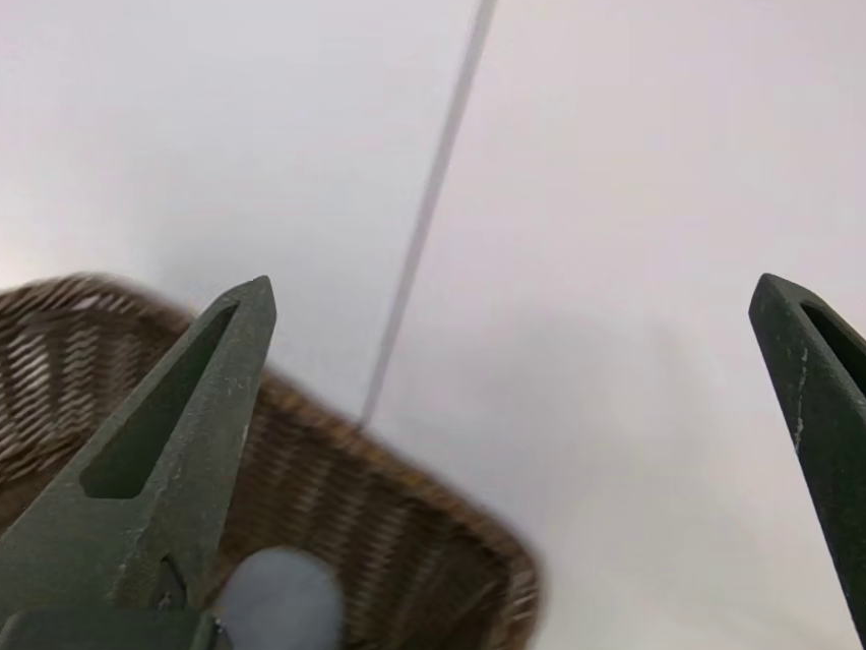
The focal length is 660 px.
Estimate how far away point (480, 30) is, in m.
0.26
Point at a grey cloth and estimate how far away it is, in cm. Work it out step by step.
Position in the image: (282, 606)
Edge pixels: (214, 607), (343, 612)
Span in pixels = sqrt((343 - 214)**2 + (612 - 607)**2) = 129 px
Physical span ~ 5.6 cm
Depth = focal length * physical span / span in pixels = 660 * 5.6 / 129 = 28.7 cm
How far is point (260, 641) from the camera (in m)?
0.27
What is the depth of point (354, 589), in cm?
33.1
